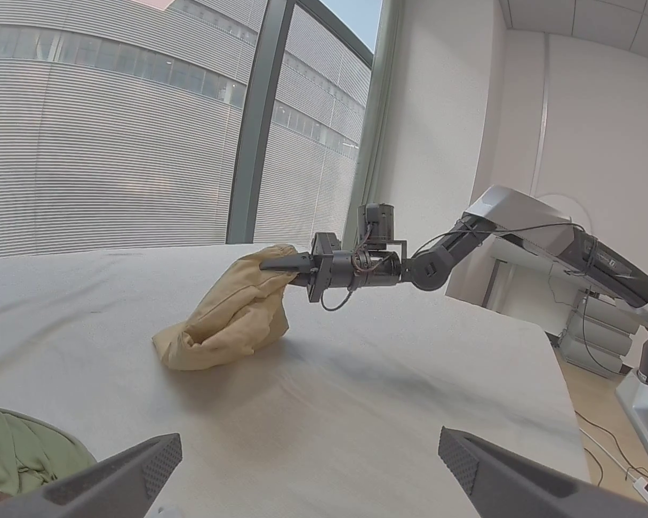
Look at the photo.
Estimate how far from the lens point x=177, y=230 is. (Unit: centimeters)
126.9 cm

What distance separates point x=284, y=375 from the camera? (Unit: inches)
15.2 in

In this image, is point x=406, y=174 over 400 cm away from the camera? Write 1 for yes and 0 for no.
0

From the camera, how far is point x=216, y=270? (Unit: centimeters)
86.9 cm

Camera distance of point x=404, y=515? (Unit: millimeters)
190 mm

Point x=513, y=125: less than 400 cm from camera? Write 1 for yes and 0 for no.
1

